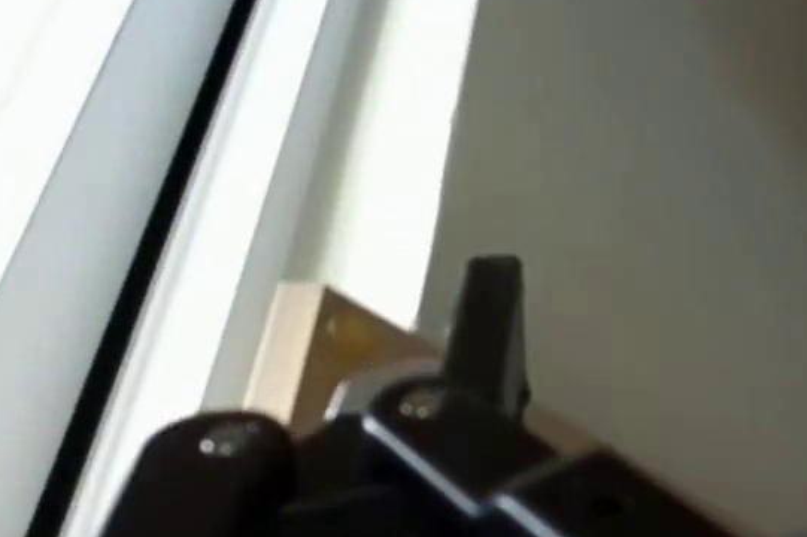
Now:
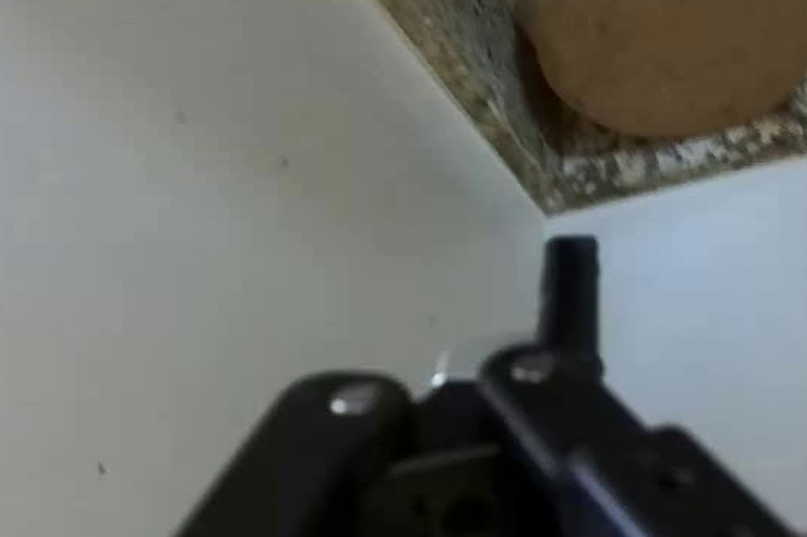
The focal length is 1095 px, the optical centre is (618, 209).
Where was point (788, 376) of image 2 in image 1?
out of view
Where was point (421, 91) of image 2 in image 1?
out of view
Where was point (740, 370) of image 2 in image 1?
out of view
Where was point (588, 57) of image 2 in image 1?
out of view
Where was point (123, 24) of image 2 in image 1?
out of view
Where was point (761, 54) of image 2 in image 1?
out of view
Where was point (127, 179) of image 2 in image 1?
out of view
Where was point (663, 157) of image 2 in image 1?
out of view
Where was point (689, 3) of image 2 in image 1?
out of view
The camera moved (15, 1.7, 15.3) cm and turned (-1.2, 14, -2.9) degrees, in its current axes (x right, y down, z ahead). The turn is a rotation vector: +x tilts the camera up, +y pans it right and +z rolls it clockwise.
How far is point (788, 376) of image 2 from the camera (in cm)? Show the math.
Same point in image 1: out of view, so can't triangulate
Depth by eye ≈ 66.8 cm
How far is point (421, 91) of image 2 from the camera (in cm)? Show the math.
Same point in image 1: out of view, so can't triangulate
Depth by eye ≈ 64.8 cm
